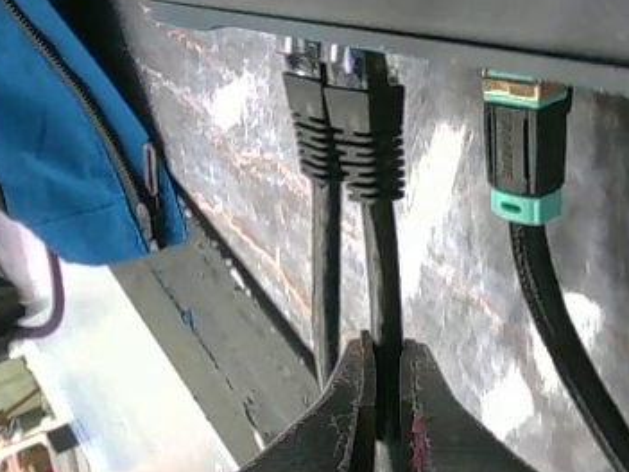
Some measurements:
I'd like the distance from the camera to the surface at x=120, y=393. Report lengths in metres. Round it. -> 0.51 metres.
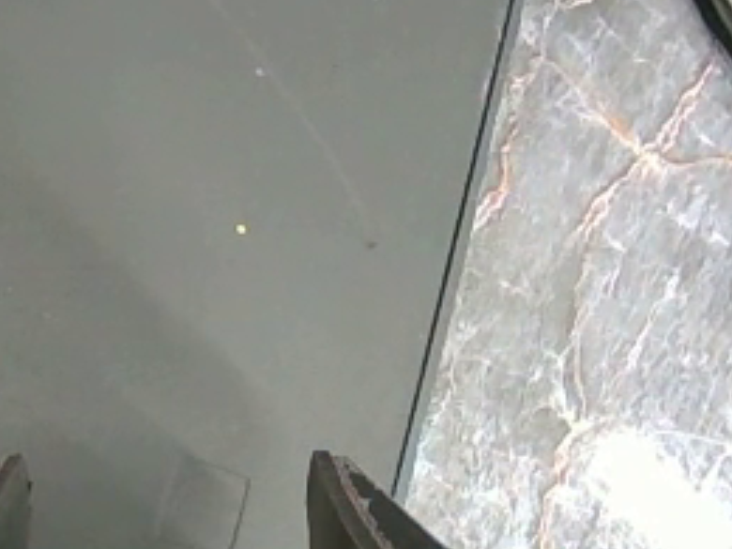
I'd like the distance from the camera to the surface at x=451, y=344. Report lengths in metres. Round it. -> 0.25 metres.
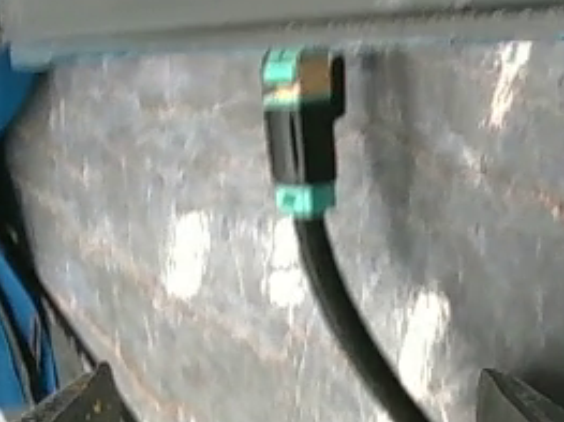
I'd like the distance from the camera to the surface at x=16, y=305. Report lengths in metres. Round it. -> 0.38 metres.
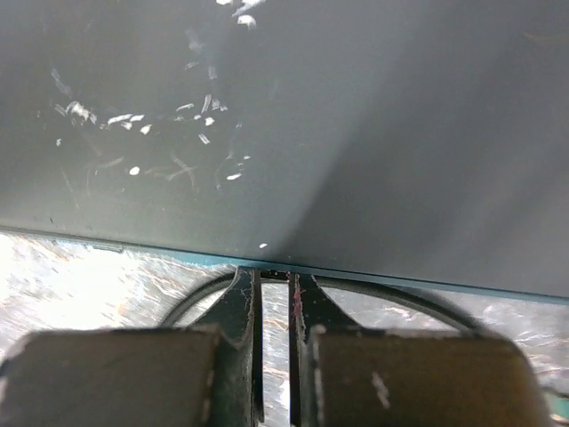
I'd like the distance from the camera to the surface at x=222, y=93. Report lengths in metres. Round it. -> 0.10 metres.
